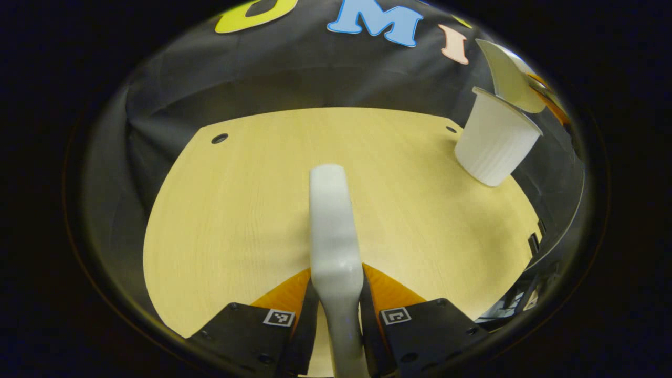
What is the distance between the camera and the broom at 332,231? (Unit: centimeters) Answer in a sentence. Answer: The scene depth at the broom at 332,231 is 12.7 cm.
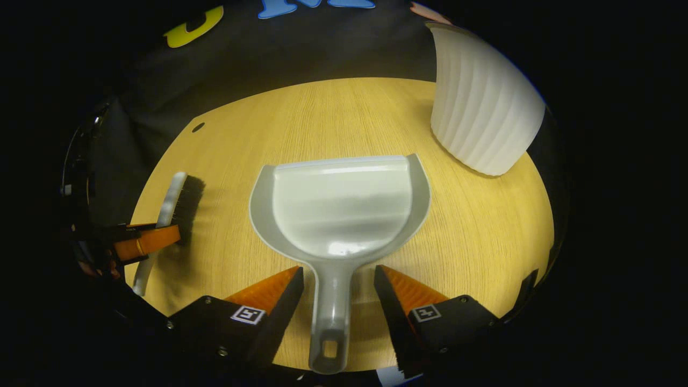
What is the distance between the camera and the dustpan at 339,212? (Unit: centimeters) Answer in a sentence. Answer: The scene depth at the dustpan at 339,212 is 18.9 cm.
